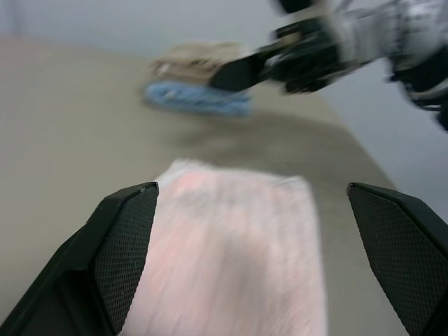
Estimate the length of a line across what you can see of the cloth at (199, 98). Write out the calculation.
Actual size: about 16.5 cm
Opposite edges: (146, 91), (249, 106)
Size in pixels = sqrt((249 - 146)^2 + (106 - 91)^2) = 104 px
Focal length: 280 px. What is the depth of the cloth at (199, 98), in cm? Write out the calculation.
Distance = focal length * actual size / size in pixels = 280 * 16.5 / 104 = 44.4 cm
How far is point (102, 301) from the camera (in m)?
0.06
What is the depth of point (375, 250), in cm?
8.4
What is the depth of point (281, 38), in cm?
25.7
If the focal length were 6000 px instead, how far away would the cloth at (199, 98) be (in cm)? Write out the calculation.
Distance = focal length * actual size / size in pixels = 6000 * 16.5 / 104 = 951.9 cm
